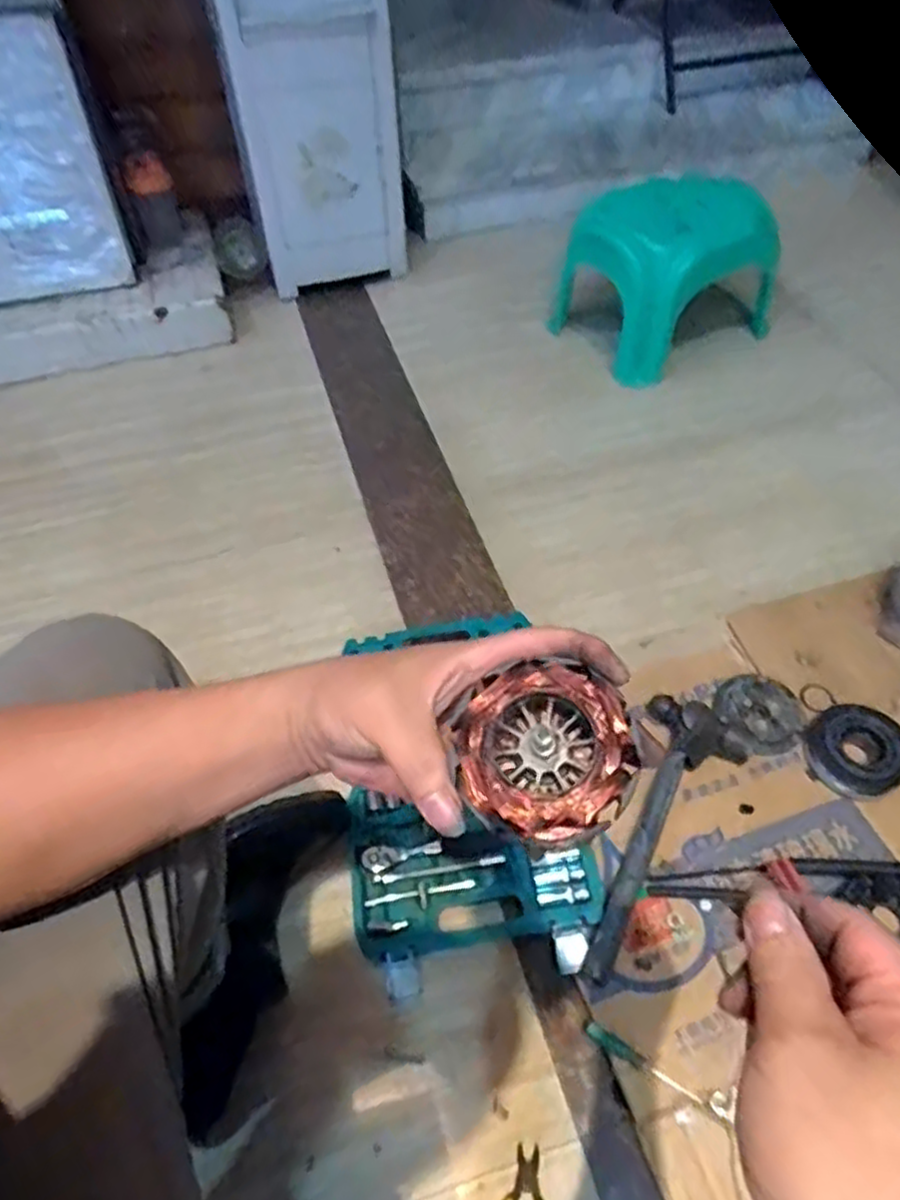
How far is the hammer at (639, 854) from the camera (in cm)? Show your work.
Edges: (720, 720), (589, 981)
Real size parallel to the image plane ≈ 30.5 cm
Apparent size = √((720 − 589)² + (981 − 720)²) = 292 px
Focal length ≈ 740 px
Distance = focal length × real size / apparent size = 740 × 30.5 / 292 = 77.3 cm
